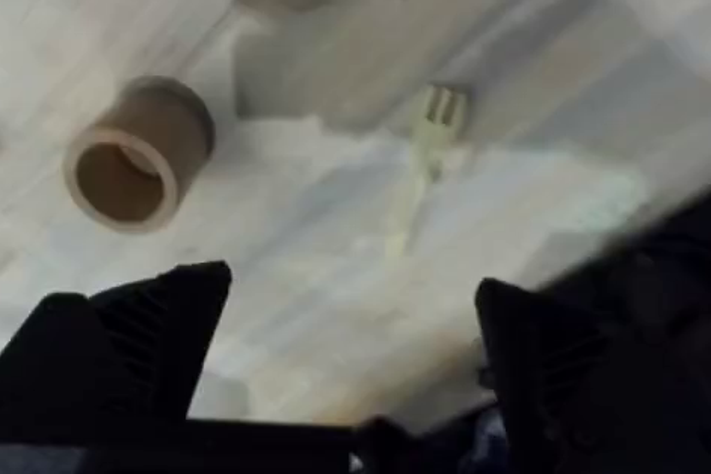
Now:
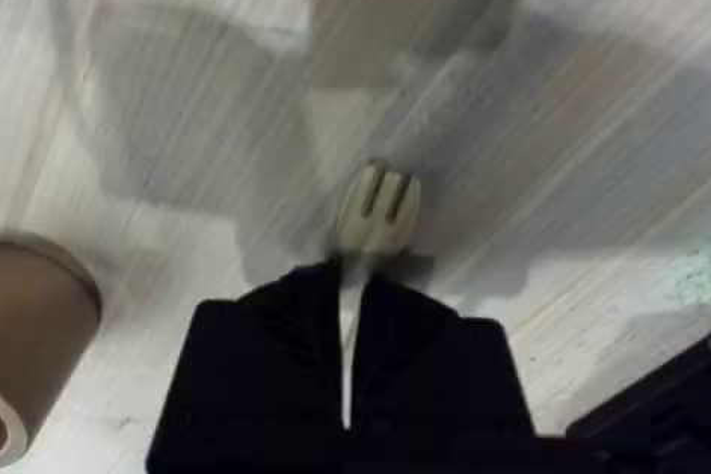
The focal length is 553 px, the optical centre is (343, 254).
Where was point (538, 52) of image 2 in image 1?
[534, 42]
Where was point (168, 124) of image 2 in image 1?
[308, 33]
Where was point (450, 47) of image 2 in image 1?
[488, 27]
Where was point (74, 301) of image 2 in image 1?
[200, 140]
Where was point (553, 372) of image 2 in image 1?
[495, 266]
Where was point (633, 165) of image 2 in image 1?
[572, 125]
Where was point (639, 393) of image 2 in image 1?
[546, 291]
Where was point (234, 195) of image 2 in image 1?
[332, 90]
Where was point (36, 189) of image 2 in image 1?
[205, 56]
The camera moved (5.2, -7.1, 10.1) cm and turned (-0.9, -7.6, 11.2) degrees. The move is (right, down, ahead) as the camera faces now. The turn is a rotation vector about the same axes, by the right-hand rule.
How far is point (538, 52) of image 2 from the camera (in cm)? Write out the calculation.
Same point in image 1: (534, 42)
Lens distortion: small
Corrected for the turn = (534, 42) rotated by (0.9, 7.6, -11.2) degrees = (572, -22)
Parallax in y = -22 − 52 = -74 px
Pixels from centre = -22 − 254 = -276 px
Depth = (focal length × move down − pixels from centre × move ahead) ÷ parallax = (553 × (-7.1) − (-276) × 10.1) ÷ (-74) = (-3926.3 − (-2787.6)) ÷ (-74) = -1138.7 ÷ (-74) = 15.4 cm
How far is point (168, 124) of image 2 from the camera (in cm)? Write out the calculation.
Same point in image 1: (308, 33)
Lens distortion: small
Corrected for the turn = (308, 33) rotated by (0.9, 7.6, -11.2) degrees = (338, 28)
Parallax in x = 338 − 168 = 170 px
Pixels from centre = 338 − 343 = -5 px
Depth = (focal length × move right − pixels from centre × move ahead) ÷ parallax = (553 × 5.2 − (-5) × 10.1) ÷ 170 = (2875.6 − (-50.5)) ÷ 170 = 2926.1 ÷ 170 = 17.2 cm
